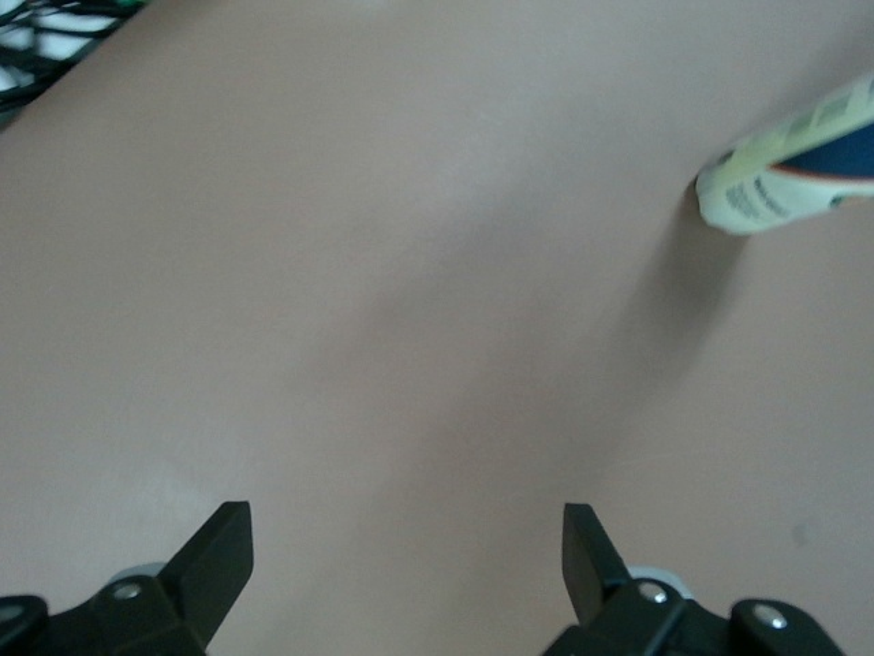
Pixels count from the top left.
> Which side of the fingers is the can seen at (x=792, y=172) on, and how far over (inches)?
Right by 10.2 inches
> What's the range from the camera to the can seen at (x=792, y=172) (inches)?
About 14.6 inches
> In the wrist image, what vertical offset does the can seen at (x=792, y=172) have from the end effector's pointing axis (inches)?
Up by 6.2 inches
